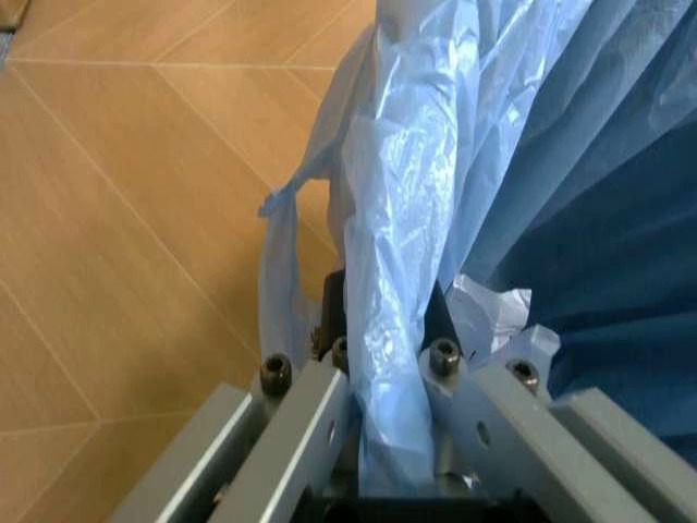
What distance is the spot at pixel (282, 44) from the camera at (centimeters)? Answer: Around 59.2 cm
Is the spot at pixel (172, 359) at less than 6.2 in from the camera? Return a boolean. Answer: False
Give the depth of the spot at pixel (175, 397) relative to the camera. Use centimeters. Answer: Around 36.5 cm
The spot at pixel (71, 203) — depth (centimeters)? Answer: Around 43.7 cm
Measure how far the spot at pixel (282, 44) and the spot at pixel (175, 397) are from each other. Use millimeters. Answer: Around 448 mm
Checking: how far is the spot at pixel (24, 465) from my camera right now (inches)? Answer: Around 13.0 in
